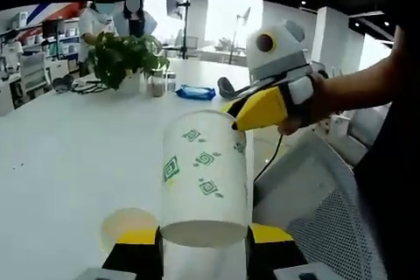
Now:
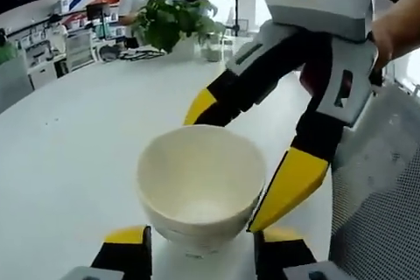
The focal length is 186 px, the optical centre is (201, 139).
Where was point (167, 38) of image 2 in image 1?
[114, 75]
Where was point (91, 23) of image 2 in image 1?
[46, 40]
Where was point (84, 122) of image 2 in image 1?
[47, 169]
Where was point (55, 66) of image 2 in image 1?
[10, 87]
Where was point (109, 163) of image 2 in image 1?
[76, 209]
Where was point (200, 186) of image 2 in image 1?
hidden
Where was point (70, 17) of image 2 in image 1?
[26, 32]
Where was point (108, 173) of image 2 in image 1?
[77, 218]
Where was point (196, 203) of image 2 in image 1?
hidden
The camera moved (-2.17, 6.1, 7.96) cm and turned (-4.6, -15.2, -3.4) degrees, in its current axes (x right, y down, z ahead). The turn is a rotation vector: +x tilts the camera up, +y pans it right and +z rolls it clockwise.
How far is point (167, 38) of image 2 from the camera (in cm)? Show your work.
Same point in image 1: (114, 75)
Lens distortion: too large to triangulate
Estimated depth: about 66.6 cm
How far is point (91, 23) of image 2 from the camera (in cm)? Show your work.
Same point in image 1: (46, 40)
Lens distortion: too large to triangulate
Estimated depth: about 303.6 cm
